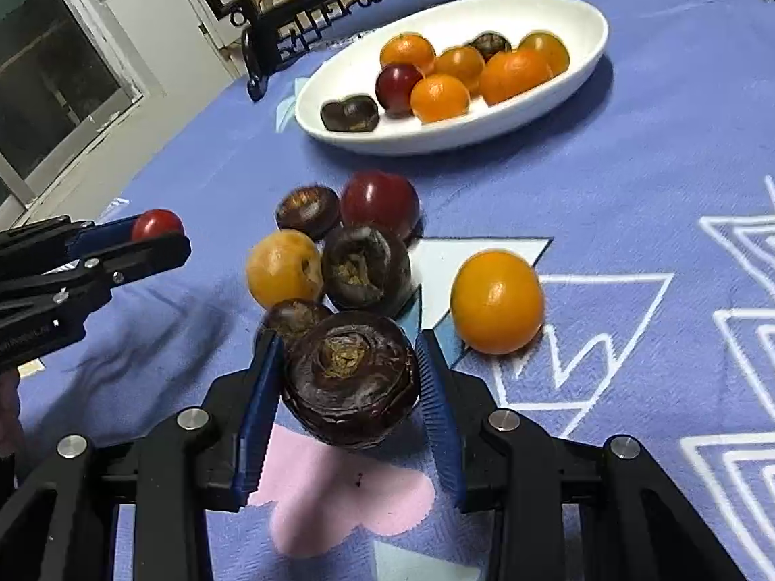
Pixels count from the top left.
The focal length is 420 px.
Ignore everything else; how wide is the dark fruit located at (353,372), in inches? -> 1.5 in.
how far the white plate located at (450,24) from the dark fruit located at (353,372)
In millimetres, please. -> 375 mm.
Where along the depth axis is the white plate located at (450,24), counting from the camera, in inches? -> 14.6 in.
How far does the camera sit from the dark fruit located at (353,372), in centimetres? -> 11.0 cm.
